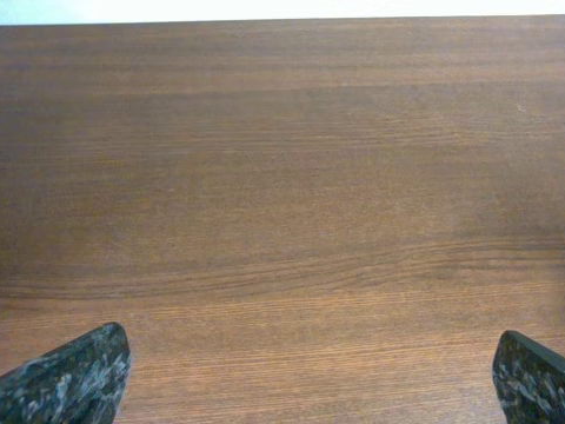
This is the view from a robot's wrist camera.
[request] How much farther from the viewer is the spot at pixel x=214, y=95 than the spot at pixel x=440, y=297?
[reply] 0.139 metres
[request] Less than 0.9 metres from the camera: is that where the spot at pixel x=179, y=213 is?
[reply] yep
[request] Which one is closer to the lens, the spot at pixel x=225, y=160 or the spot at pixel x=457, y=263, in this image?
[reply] the spot at pixel x=457, y=263
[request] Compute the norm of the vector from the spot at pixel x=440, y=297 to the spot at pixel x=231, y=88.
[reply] 0.361 metres
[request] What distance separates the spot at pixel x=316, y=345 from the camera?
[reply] 0.348 metres
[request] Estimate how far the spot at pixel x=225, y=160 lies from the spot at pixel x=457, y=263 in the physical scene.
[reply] 0.280 metres
